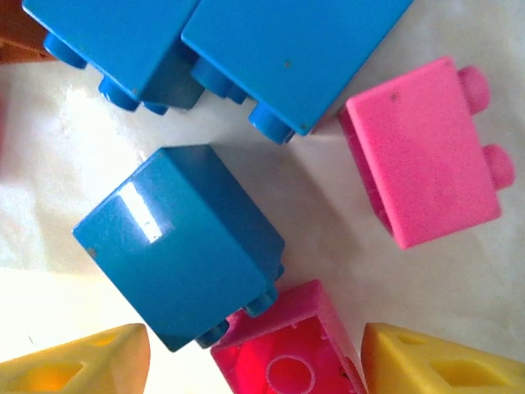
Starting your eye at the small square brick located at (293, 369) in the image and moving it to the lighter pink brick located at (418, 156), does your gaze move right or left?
Right.
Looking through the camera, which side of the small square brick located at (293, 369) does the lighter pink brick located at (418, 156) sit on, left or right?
Right.
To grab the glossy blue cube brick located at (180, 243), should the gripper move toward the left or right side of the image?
Left.
